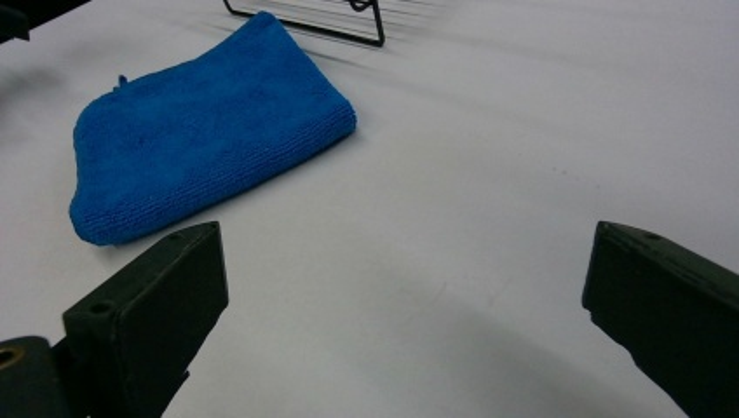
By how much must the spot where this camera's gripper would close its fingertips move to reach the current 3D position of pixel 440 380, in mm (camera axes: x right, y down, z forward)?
(16, 51, 17)

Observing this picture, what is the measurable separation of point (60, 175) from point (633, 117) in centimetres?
35.1

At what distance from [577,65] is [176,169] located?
0.789 ft

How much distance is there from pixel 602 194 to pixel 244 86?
22.3cm

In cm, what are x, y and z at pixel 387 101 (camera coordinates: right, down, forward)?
(1.2, -6.7, 23.6)

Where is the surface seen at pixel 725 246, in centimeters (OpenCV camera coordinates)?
(13.3, 1.4, 13.9)

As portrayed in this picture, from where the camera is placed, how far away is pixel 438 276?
15.5cm

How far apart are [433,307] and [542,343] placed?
4.0 centimetres

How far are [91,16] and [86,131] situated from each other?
310 millimetres

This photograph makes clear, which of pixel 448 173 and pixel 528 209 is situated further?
pixel 448 173

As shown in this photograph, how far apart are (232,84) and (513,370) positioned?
0.242m

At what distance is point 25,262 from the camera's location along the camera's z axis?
0.209 metres

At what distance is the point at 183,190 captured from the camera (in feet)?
0.655

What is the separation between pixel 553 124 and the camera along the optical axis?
0.642ft

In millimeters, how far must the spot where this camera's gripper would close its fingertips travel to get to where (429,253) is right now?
54

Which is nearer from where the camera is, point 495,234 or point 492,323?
point 492,323

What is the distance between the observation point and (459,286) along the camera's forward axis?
0.493ft

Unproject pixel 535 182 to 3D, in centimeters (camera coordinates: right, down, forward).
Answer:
(7.8, -1.3, 17.5)

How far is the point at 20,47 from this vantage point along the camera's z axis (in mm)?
431

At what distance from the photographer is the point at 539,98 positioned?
21.0 centimetres

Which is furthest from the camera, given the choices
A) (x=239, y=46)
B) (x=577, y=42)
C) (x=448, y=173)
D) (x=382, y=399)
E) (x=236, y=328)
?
(x=239, y=46)

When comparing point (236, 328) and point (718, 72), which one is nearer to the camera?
point (236, 328)

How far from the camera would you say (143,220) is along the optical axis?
19.4 centimetres

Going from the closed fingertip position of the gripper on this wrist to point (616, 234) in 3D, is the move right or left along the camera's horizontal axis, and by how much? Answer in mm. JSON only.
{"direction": "right", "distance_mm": 44}

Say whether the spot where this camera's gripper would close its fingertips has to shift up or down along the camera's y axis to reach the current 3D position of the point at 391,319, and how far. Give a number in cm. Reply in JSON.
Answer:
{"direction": "down", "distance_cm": 3.5}

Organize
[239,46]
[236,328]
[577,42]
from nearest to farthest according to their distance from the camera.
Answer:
[236,328] < [577,42] < [239,46]

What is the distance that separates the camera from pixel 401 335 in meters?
0.142
